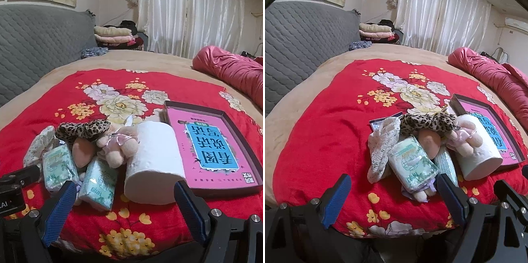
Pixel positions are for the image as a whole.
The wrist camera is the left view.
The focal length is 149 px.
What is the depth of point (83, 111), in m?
0.41
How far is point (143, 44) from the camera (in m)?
2.26
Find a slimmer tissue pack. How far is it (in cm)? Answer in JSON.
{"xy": [98, 184], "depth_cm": 20.1}
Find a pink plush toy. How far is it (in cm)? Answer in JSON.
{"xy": [115, 146], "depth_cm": 20.6}
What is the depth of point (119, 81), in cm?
62.1
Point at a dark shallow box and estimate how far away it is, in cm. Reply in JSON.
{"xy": [244, 143], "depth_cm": 30.6}
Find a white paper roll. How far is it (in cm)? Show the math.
Position in the image: (153, 162)
Endpoints: (128, 159), (183, 167)
Apparent size = sqrt((183 - 128)^2 + (167 - 159)^2) = 56 px
True size ≈ 7.6 cm
Distance = focal length * true size / apparent size = 149 * 7.6 / 56 = 20.2 cm
